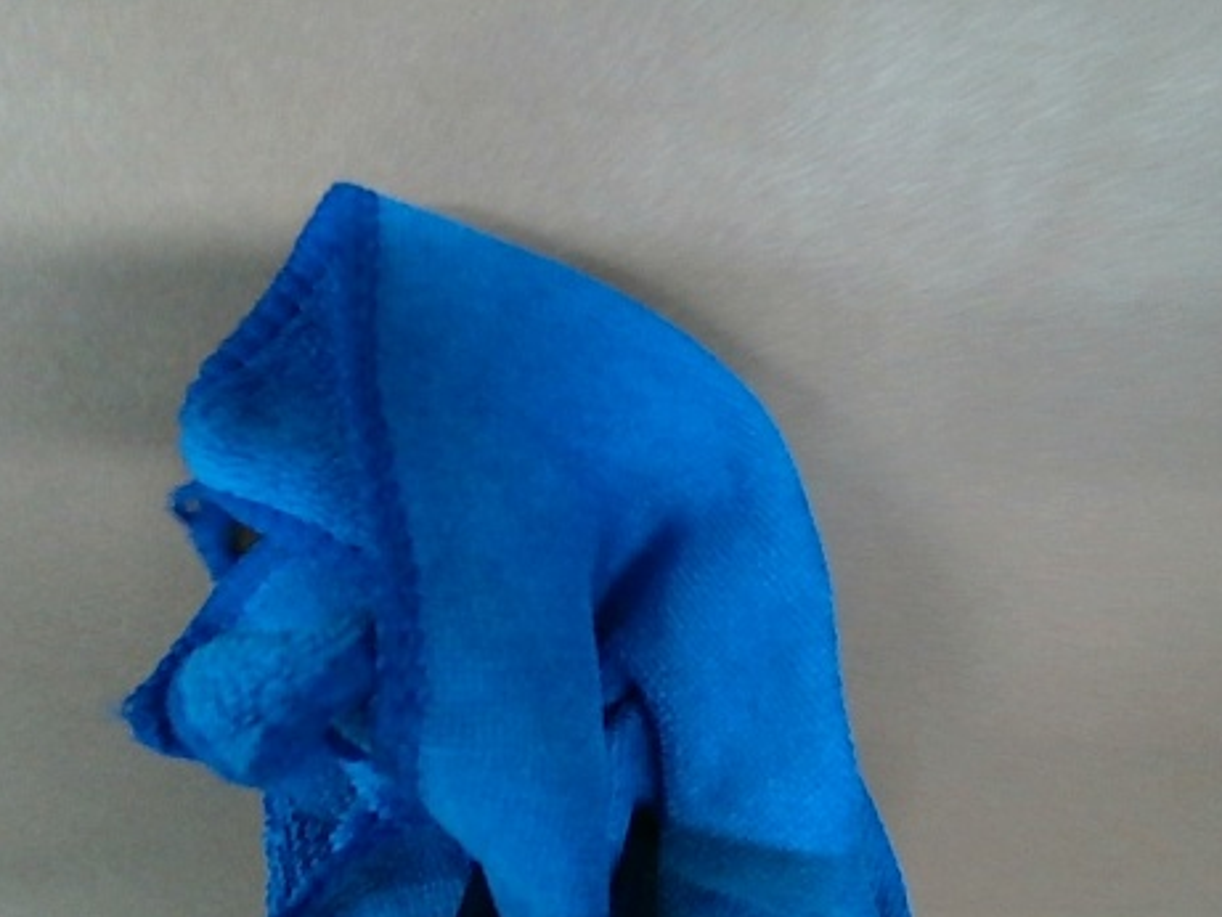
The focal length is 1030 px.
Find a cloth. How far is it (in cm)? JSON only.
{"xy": [528, 600], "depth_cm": 13.6}
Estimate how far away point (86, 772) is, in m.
0.182
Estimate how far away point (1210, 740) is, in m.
0.182
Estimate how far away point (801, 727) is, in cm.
14.9
